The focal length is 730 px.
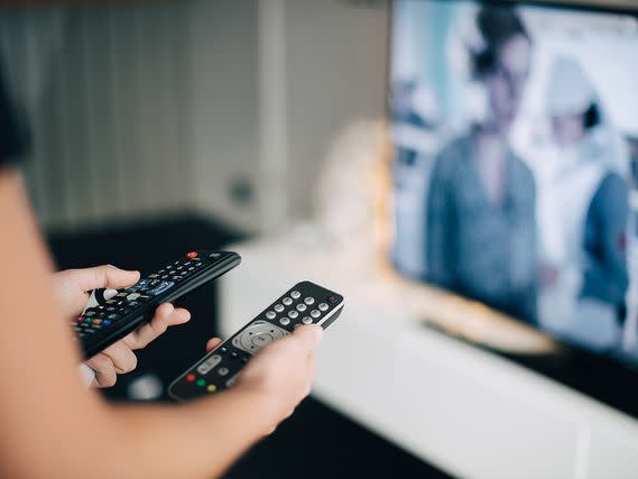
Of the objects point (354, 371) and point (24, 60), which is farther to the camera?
point (24, 60)

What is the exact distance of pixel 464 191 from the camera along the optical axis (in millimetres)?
1401

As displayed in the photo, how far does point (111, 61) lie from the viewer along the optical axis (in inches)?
101

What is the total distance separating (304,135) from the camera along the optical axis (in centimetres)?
226

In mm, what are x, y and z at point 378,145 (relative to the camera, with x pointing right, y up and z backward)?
(150, 238, -1843)

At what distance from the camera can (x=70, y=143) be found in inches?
101

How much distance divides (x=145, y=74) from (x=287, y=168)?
0.70 metres

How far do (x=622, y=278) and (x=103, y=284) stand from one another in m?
0.87

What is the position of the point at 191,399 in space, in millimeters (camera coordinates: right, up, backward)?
(-90, -113, -517)

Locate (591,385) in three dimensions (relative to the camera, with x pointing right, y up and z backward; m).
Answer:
(0.48, -0.26, -1.28)

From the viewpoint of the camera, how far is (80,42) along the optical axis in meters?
2.50

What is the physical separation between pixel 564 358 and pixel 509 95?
49 centimetres

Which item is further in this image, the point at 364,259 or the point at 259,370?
the point at 364,259

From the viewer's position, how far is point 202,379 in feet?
1.88

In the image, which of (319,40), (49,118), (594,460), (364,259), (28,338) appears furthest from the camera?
(49,118)

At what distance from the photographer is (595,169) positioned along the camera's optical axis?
1178 mm

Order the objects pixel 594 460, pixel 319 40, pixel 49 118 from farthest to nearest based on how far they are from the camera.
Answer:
1. pixel 49 118
2. pixel 319 40
3. pixel 594 460

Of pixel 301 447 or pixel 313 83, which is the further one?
pixel 313 83

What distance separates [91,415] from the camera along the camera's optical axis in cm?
38

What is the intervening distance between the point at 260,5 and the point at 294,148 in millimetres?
458

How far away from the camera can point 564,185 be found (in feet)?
4.04

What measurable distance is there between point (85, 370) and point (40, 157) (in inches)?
84.6

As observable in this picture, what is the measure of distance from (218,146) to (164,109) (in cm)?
26
